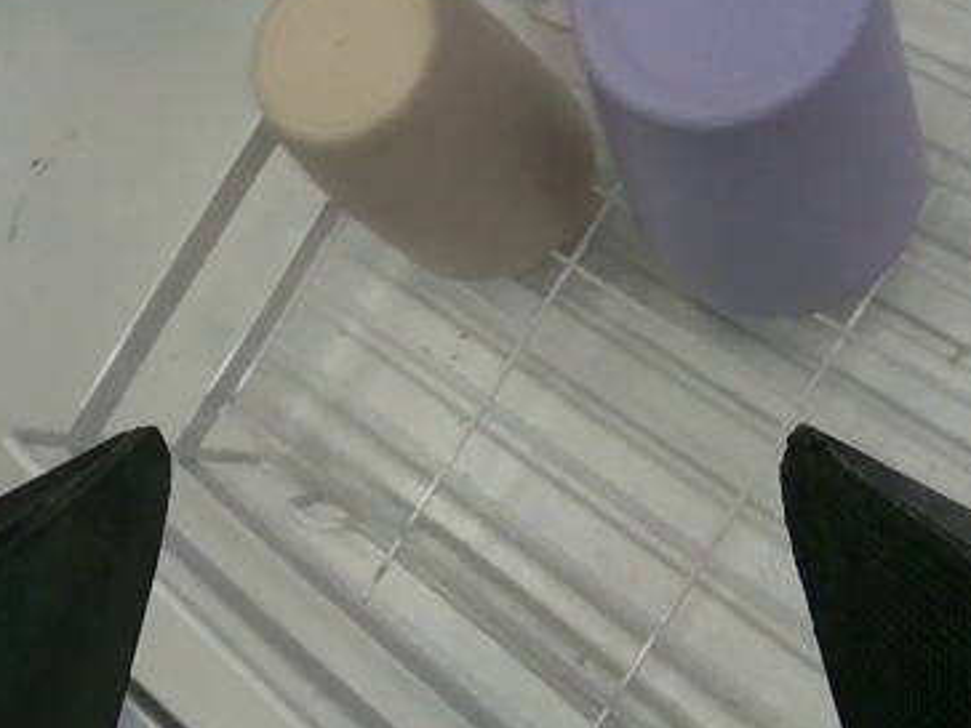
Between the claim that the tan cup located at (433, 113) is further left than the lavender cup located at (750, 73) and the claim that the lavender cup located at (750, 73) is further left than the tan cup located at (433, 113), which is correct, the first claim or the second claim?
the first claim

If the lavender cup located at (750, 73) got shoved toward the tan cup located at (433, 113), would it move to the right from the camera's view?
no

